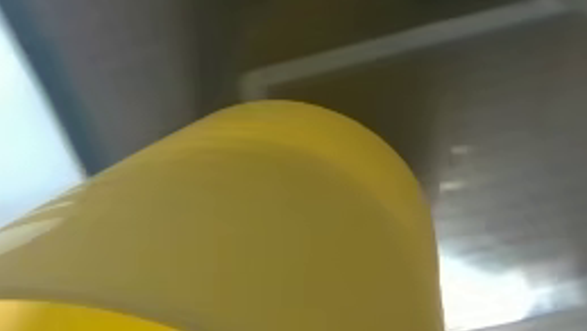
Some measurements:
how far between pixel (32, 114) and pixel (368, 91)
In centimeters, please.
Roughly 7.1 cm in a straight line.
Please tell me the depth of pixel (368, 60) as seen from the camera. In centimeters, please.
Estimated at 15.1 cm.
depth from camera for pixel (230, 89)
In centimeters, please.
The depth is 15.8 cm.
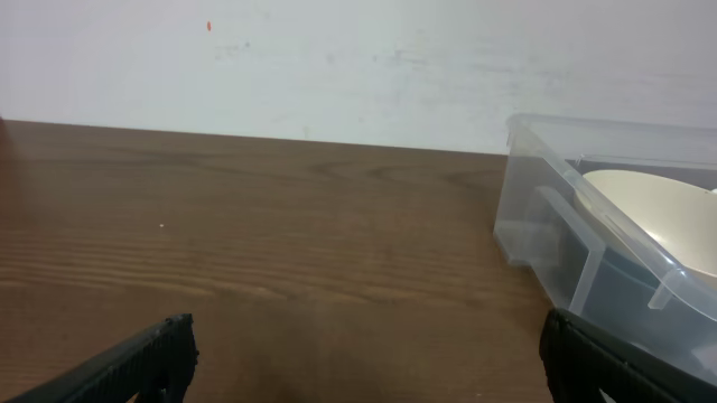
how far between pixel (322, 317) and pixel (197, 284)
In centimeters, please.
Roughly 11.8 cm in a straight line.
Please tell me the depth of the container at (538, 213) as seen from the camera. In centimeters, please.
Estimated at 32.4 cm.
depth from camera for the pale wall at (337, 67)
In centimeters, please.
The depth is 55.2 cm.
